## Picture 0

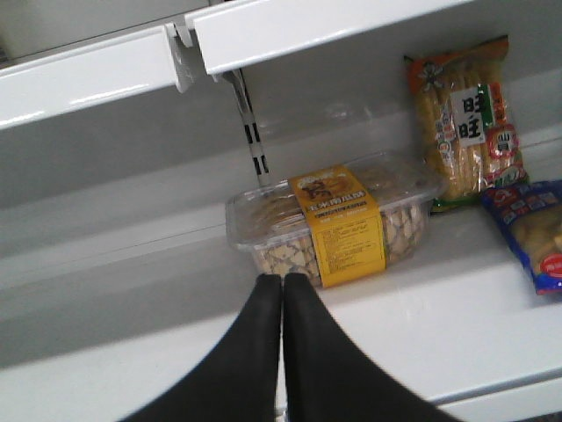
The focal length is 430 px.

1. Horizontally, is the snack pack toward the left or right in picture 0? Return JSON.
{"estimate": "right"}
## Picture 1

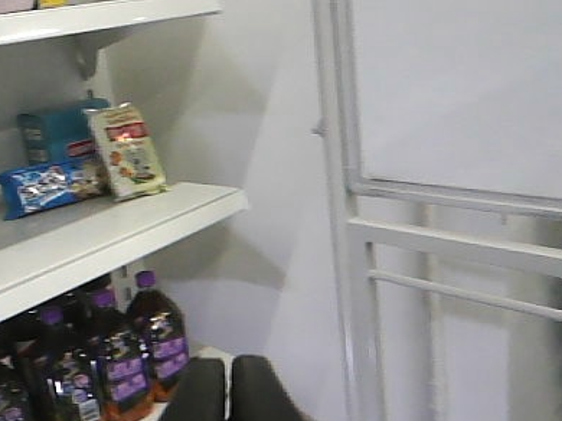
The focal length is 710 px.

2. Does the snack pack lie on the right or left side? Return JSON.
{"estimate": "left"}
